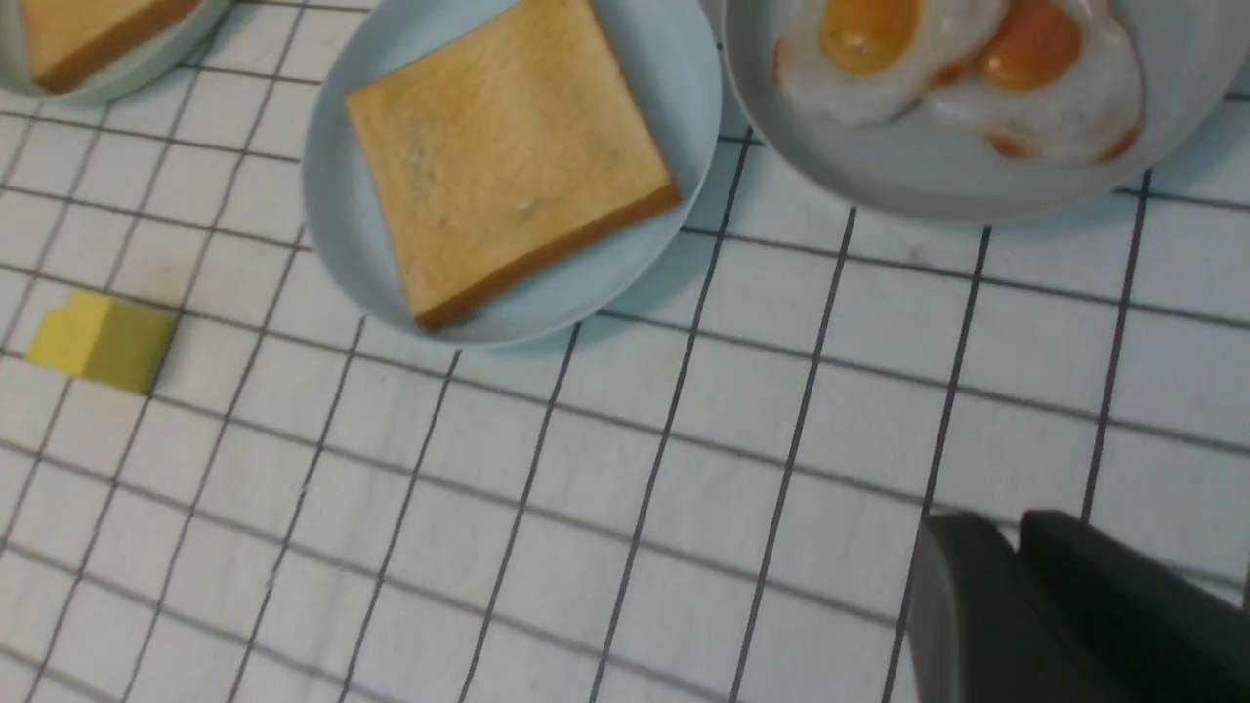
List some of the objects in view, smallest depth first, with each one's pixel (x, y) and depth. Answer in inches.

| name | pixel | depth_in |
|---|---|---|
| gray plate | [1190, 52] | 12.5 |
| fried egg | [1060, 81] | 12.9 |
| fried egg | [852, 62] | 13.9 |
| toasted bread slice | [520, 143] | 14.3 |
| light blue plate | [666, 50] | 15.0 |
| yellow block | [97, 337] | 15.3 |
| light green plate | [149, 61] | 18.3 |

